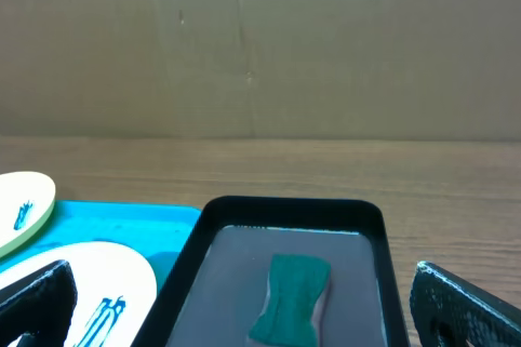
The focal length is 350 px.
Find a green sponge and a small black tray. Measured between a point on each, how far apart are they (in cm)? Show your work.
Green sponge: at (285, 327), depth: about 25.7 cm
Small black tray: at (348, 216), depth: about 37.4 cm
Offset across the image: about 10.1 cm
Depth offset = 37.4 - 25.7 = 11.7 cm
Distance = sqrt(offset across the image^2 + depth offset^2) = sqrt(10.1^2 + 11.7^2) = 15.5 cm
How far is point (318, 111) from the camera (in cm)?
60.5
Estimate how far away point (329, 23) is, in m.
0.534
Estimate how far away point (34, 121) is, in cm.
82.0
